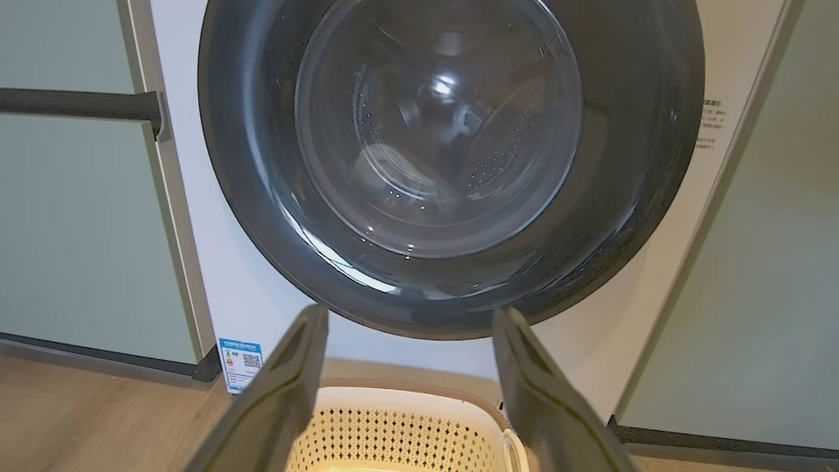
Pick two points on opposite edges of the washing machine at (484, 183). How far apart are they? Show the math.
True size ≈ 59.7 cm
Opposite edges: (184, 183), (715, 183)
Apparent size = 715 − 184 = 531 px
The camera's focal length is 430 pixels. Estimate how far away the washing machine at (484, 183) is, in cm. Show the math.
Depth = focal length × true size ÷ apparent size = 430 × 59.7 ÷ 531 = 48.3 cm
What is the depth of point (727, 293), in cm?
49.1
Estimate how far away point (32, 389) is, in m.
0.746
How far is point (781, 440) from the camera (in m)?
0.599
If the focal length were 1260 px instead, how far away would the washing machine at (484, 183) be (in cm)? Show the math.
Depth = focal length × true size ÷ apparent size = 1260 × 59.7 ÷ 531 = 141.7 cm
